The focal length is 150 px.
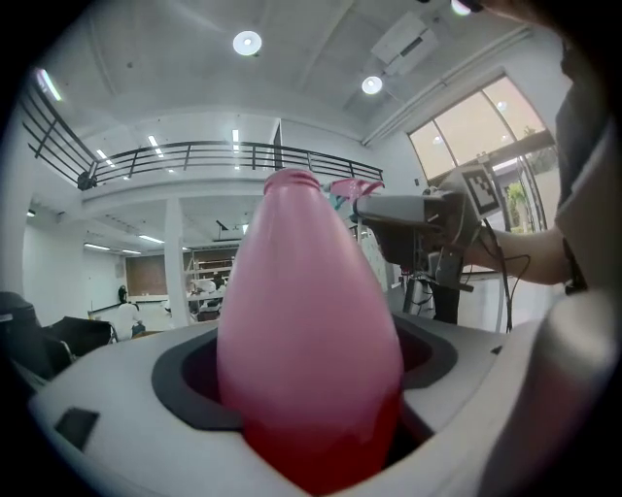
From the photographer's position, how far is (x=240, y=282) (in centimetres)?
6.3

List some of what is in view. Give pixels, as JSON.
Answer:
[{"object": "bottle", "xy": [306, 330]}]
